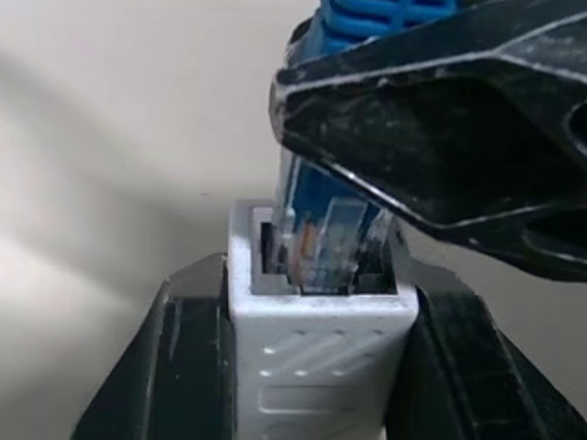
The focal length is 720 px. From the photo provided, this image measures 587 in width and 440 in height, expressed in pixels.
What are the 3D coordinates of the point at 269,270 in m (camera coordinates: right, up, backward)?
(-0.003, -0.006, -0.083)

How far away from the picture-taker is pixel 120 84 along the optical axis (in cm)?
14.5

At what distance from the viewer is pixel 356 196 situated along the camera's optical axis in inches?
2.93

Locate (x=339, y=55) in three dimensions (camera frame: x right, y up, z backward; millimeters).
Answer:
(4, 15, -64)

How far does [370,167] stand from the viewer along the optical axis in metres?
0.066

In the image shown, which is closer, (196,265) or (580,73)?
(580,73)

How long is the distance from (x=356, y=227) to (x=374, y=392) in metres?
0.021

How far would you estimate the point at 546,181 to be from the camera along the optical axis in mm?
65

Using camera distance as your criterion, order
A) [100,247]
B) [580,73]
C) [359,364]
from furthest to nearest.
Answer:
[100,247], [359,364], [580,73]

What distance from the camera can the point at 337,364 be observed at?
81 mm

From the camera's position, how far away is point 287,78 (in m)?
0.065

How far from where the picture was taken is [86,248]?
11.5 centimetres

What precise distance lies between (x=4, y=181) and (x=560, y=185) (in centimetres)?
9.3

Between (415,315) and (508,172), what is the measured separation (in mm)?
21

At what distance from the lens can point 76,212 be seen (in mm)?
120

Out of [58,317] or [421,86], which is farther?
[58,317]

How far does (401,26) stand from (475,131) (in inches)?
0.44

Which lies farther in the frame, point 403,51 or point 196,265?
point 196,265

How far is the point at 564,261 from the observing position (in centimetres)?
6.9

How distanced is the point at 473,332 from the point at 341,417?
0.070 feet

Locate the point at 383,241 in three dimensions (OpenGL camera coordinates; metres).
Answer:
(0.010, -0.002, -0.082)

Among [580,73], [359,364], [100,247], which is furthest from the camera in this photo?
[100,247]
